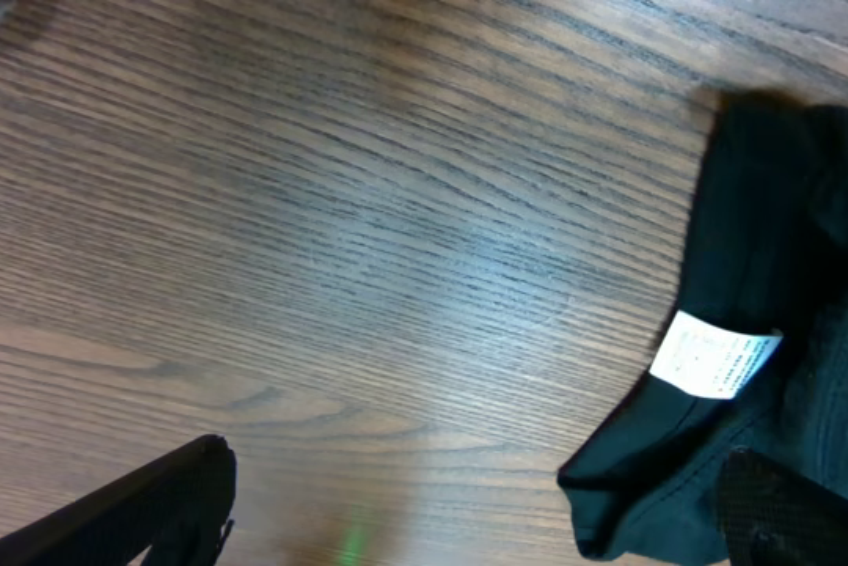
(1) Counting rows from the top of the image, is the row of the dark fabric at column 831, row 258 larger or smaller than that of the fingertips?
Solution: The row number is smaller for the dark fabric at column 831, row 258.
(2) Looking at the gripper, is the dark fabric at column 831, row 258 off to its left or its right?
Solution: Looks like right.
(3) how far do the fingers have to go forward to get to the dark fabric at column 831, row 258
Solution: The dark fabric at column 831, row 258 is 6.1 centimeters ahead.
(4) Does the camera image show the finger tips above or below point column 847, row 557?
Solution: In the camera image, the finger tips are above point column 847, row 557.
